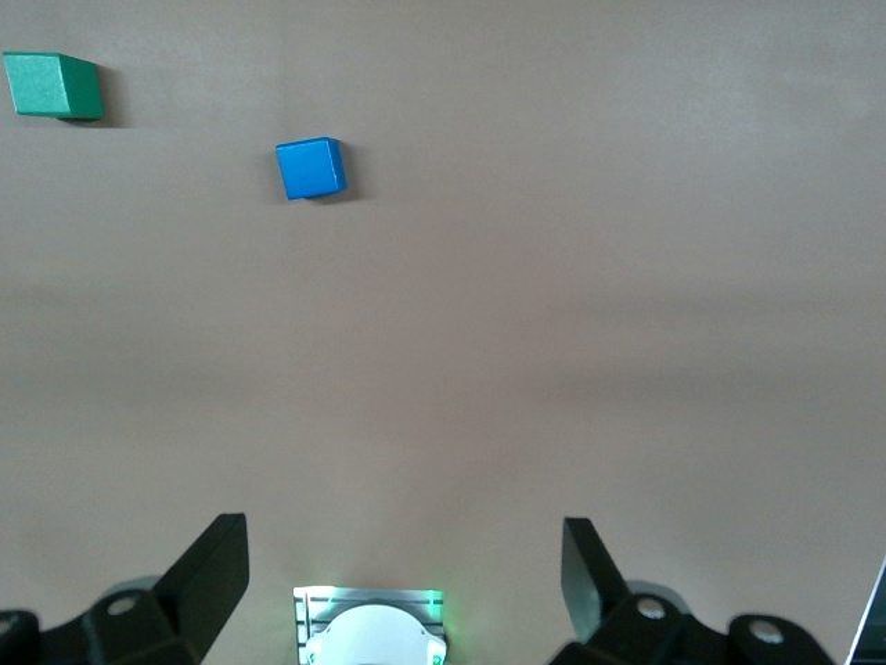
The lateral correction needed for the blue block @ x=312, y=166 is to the left.
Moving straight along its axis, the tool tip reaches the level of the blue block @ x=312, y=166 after 35 centimetres.
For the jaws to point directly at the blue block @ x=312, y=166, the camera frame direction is up.
